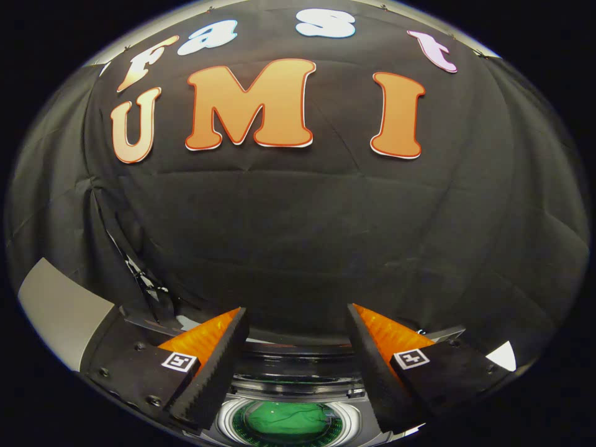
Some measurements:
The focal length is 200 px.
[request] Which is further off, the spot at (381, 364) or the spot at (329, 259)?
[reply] Probably the spot at (329, 259).
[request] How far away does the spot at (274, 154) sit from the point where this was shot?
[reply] About 550 mm.
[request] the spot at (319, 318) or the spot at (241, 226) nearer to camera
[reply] The closer one is the spot at (241, 226).
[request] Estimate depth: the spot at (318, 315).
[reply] It's about 857 mm away.
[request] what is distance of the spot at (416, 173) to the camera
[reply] Approximately 524 mm.
